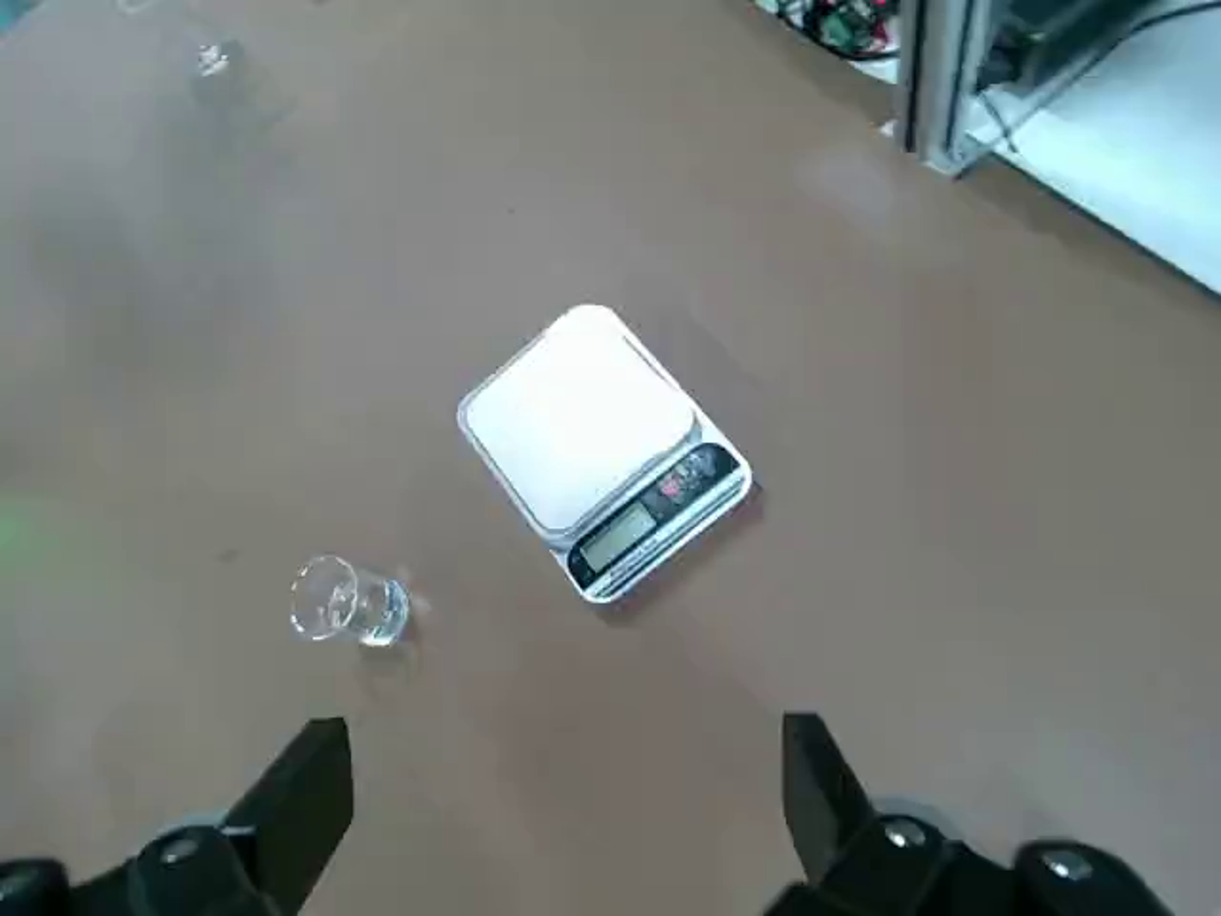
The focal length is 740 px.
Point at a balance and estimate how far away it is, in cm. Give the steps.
Position in the image: (603, 453)
Endpoints: (522, 510), (678, 387)
Size in the image = √((678 - 522)² + (510 - 387)²) = 199 px
True size ≈ 14.3 cm
Distance from the camera = focal length × true size / size in the image = 740 × 14.3 / 199 = 53.2 cm
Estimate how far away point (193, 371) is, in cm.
73.8
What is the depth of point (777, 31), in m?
0.665
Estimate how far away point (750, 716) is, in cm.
47.3
